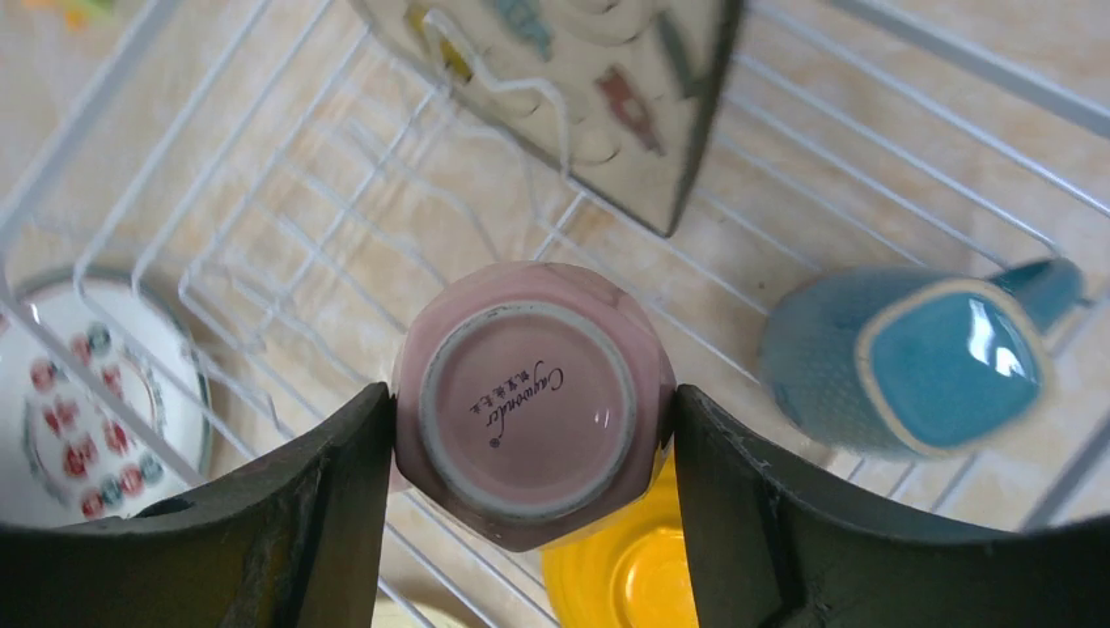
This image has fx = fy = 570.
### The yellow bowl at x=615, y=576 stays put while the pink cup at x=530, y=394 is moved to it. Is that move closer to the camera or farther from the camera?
Farther.

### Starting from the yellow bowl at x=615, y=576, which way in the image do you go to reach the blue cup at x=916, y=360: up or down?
Up.

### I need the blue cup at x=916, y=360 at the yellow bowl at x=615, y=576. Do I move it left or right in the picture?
Left.

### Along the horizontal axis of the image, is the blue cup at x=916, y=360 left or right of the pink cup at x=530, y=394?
Right.

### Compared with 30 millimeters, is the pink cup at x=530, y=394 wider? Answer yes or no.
Yes.

